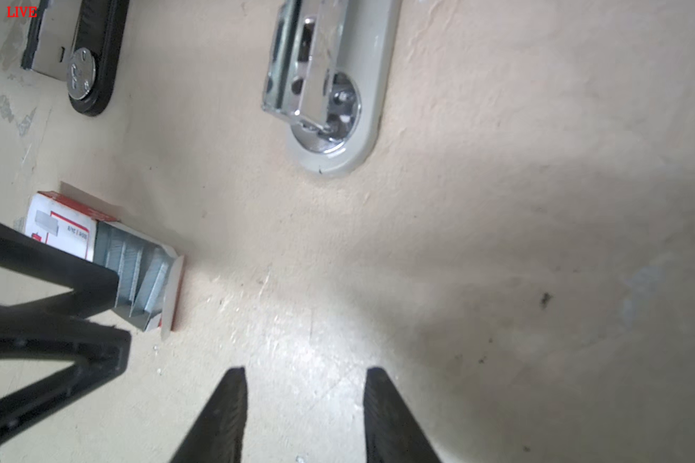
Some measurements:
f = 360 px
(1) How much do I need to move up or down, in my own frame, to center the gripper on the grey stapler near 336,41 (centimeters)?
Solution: Up by 7.6 centimetres.
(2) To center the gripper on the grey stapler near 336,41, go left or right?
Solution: Right.
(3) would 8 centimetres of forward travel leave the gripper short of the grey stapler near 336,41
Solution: No.
